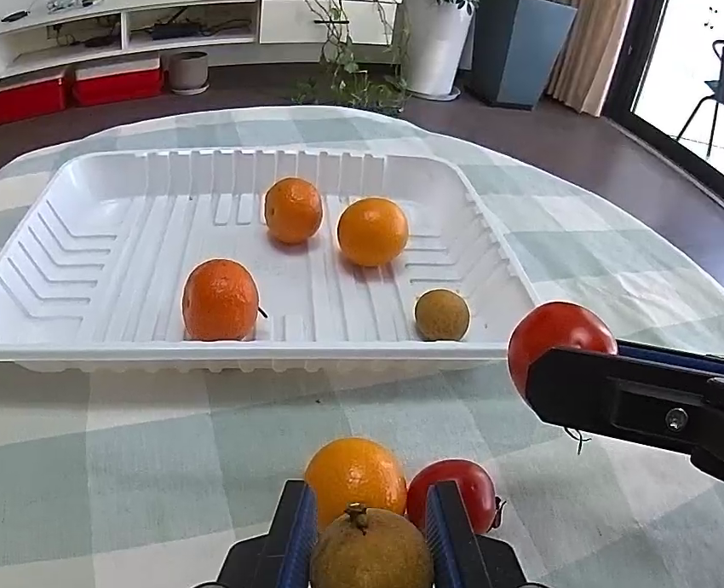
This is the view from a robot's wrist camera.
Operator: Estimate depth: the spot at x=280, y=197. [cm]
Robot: 29.3 cm
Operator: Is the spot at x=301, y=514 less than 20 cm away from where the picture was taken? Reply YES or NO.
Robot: YES
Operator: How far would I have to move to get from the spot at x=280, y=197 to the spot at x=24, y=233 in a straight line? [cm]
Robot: 14.8 cm
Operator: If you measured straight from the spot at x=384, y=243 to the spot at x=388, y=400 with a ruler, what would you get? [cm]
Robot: 9.4 cm
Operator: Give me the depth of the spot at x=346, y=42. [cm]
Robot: 183.7 cm
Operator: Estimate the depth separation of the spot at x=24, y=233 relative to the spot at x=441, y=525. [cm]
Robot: 15.0 cm
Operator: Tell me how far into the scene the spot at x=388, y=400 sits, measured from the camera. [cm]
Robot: 22.4 cm
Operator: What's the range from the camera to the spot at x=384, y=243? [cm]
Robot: 28.3 cm
